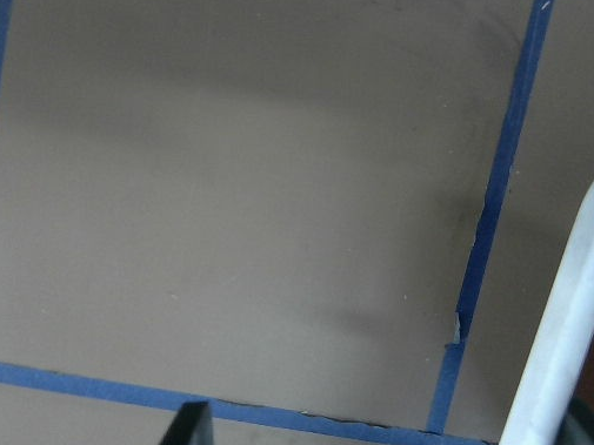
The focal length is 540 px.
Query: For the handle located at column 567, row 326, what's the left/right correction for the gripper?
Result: Should be 2.0 inches right.
